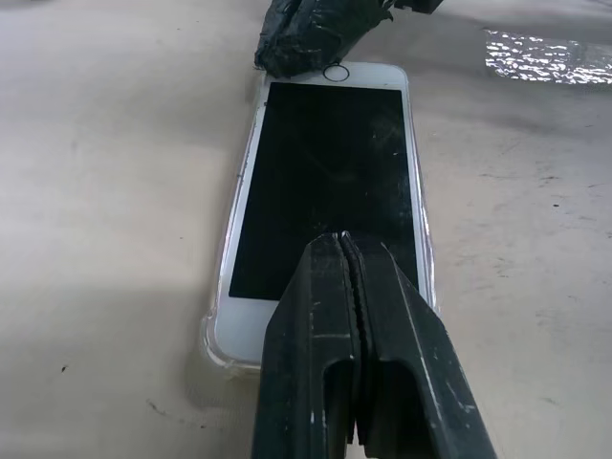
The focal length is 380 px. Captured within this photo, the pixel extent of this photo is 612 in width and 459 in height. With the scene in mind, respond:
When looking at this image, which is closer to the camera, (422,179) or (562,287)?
(562,287)

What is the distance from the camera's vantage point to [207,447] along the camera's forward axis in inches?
3.43

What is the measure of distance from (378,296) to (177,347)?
0.061m

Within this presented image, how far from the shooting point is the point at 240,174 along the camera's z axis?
0.414 feet

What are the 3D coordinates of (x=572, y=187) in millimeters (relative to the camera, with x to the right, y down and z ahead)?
(100, -16, 139)

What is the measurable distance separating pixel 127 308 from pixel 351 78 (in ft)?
0.381

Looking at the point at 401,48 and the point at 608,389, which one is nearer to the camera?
the point at 608,389

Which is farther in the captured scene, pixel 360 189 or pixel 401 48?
pixel 401 48

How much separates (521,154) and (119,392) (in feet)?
0.528

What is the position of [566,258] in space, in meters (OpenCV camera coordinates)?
(0.085, 0.009, 0.121)

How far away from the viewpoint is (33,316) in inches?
4.07

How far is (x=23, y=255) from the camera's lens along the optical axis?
4.48 inches

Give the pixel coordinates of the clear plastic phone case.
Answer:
(213, 343)

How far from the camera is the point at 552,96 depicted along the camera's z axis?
17.2cm

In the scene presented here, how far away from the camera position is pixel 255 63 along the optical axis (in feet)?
0.482

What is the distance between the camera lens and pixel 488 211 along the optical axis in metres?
0.131

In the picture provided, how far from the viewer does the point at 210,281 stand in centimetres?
11.1

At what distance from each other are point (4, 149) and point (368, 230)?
0.137 metres
